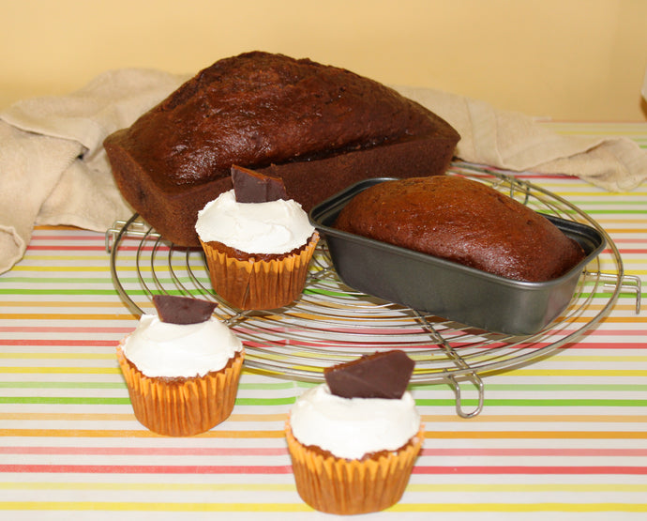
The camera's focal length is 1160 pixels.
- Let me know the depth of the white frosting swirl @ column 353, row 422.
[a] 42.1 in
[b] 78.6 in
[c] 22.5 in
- [c]
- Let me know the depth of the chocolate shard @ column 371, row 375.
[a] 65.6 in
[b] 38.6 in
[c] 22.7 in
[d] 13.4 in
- [c]
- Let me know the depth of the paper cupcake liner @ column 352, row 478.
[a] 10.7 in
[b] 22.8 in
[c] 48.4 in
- [b]
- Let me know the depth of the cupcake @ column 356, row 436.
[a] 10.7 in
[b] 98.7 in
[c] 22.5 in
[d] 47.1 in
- [c]
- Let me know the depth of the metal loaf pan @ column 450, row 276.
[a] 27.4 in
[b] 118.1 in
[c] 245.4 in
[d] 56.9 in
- [a]
